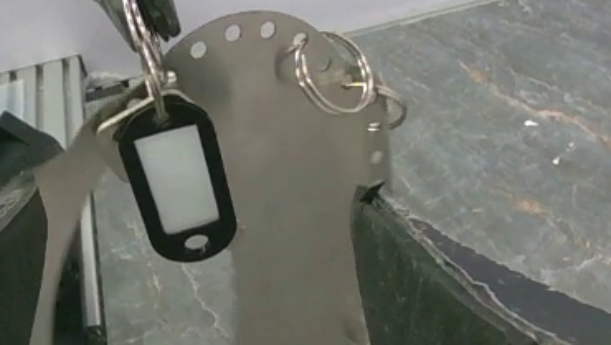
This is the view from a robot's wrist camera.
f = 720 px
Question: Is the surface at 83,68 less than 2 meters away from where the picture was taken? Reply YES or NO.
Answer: YES

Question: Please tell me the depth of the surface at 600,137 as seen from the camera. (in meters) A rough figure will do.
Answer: From the viewpoint of this photo, the surface at 600,137 is 0.62 meters away.

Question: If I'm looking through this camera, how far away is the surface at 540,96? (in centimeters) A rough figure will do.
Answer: Relative to the camera, the surface at 540,96 sits at a depth of 66 centimeters.

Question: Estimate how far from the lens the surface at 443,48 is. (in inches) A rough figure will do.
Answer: The surface at 443,48 is at a depth of 29 inches.

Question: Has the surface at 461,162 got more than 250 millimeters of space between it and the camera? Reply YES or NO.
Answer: YES

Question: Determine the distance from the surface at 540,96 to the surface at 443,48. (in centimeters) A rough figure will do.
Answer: The 3D distance between the surface at 540,96 and the surface at 443,48 comes to 11 centimeters.

